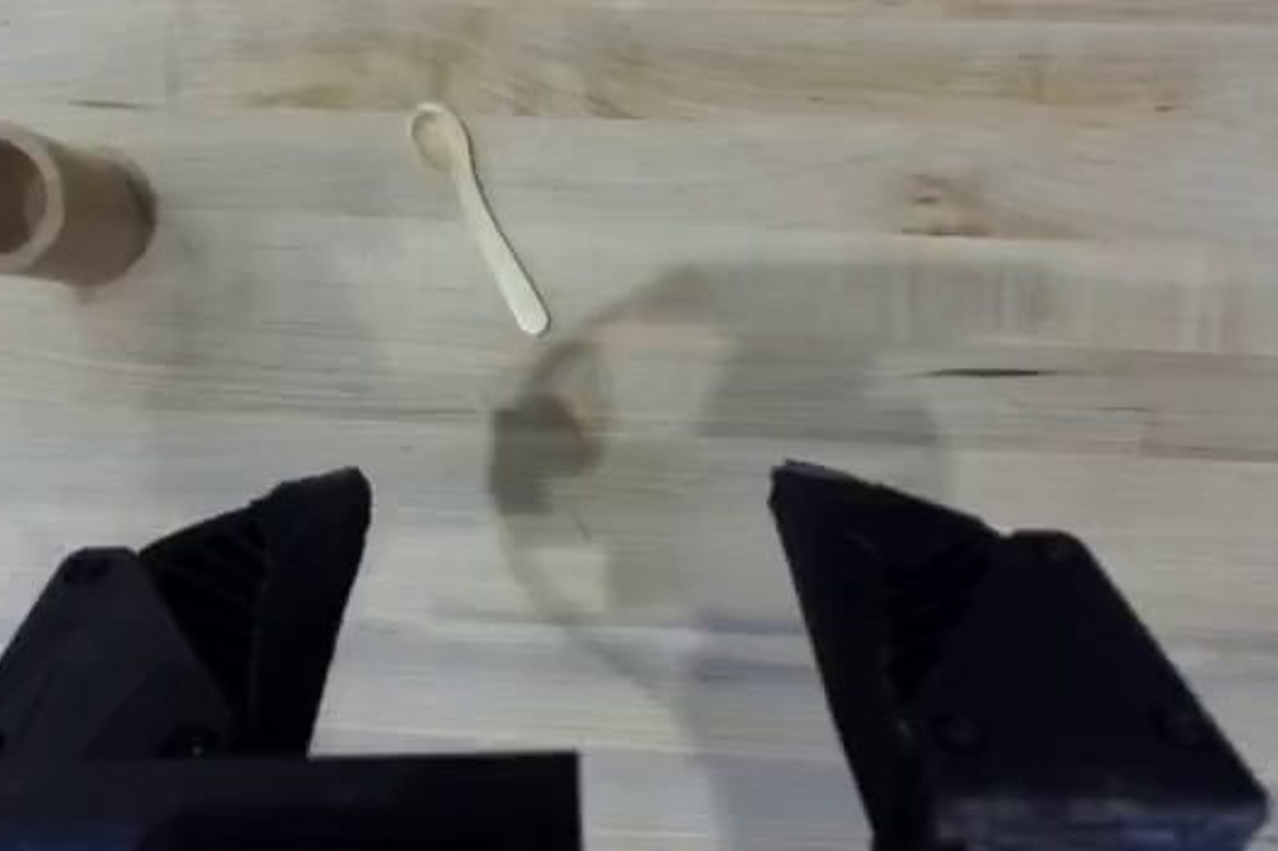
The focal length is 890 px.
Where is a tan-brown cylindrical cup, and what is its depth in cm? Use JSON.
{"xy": [54, 207], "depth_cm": 34.2}
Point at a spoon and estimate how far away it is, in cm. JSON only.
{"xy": [437, 132], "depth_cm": 38.7}
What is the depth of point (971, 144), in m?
0.380
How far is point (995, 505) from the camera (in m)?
0.395
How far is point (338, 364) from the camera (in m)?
0.399
